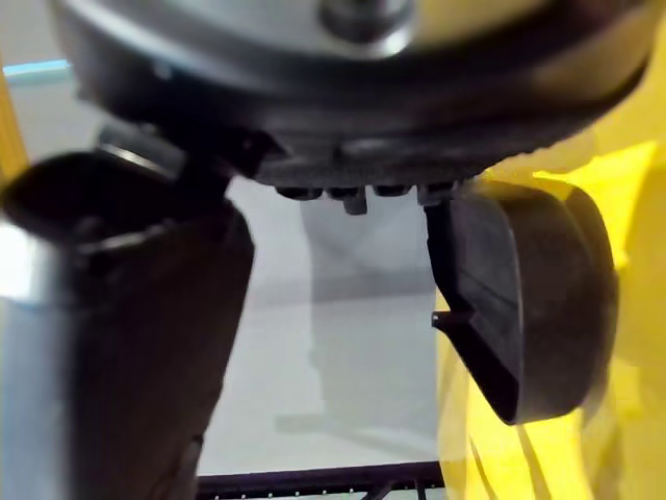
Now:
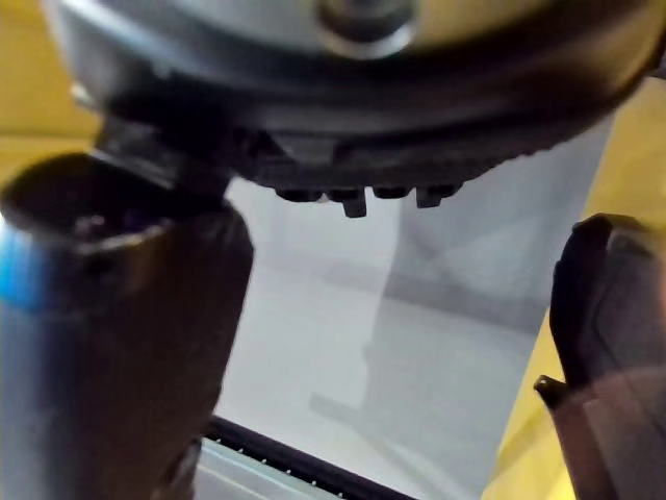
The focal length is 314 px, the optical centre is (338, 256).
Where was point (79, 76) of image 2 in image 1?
on the gripper
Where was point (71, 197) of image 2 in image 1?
on the gripper
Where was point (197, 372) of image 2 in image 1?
on the gripper
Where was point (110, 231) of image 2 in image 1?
on the gripper
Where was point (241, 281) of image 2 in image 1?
on the gripper
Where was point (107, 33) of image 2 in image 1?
on the gripper
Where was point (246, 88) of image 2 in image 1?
on the gripper
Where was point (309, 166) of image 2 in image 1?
on the gripper
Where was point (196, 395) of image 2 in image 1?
on the gripper
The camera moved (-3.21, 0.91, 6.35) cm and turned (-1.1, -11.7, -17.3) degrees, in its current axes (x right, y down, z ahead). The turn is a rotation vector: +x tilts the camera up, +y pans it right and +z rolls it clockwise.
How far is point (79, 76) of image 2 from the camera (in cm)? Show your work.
Same point in image 1: it moves with the camera, so can't triangulate
Estimated depth ≈ 5.1 cm
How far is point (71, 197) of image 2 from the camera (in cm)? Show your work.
Same point in image 1: it moves with the camera, so can't triangulate
Estimated depth ≈ 4.5 cm
